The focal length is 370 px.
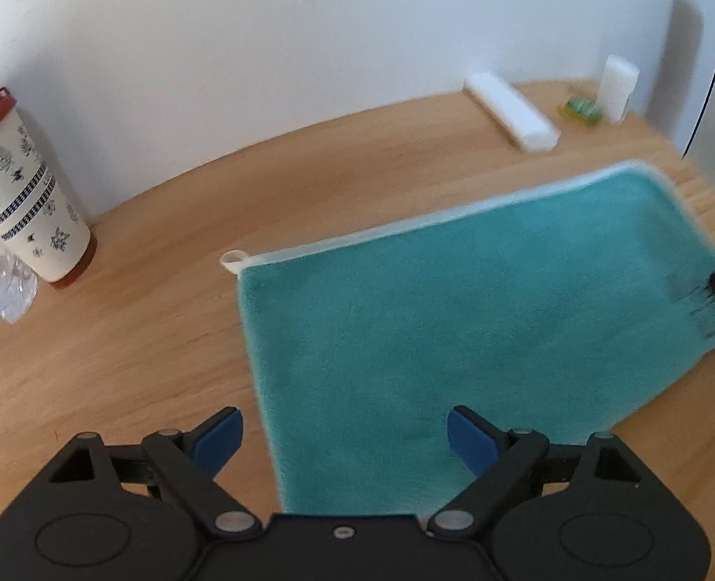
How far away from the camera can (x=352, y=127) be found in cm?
32.0

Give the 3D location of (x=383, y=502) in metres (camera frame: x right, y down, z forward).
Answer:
(0.012, 0.094, 0.148)

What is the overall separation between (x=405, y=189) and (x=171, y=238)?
18.2cm

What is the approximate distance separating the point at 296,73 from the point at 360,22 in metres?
0.073

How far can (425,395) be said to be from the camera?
6.87 inches

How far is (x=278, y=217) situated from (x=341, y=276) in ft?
0.264

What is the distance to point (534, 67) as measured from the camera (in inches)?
13.64

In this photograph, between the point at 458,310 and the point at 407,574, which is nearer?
the point at 407,574

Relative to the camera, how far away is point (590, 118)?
0.309m

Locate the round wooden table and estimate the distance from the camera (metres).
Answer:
[145,327], 0.222 metres

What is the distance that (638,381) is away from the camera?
0.162m

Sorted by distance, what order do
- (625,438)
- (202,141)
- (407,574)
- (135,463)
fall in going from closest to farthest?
(407,574) < (135,463) < (625,438) < (202,141)

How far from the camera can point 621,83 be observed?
0.276 m

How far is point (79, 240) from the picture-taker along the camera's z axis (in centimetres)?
25.8

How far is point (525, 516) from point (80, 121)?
0.374 meters

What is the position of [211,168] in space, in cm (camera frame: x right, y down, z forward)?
(-13.1, -11.2, 30.9)

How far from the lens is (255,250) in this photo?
24.7 centimetres
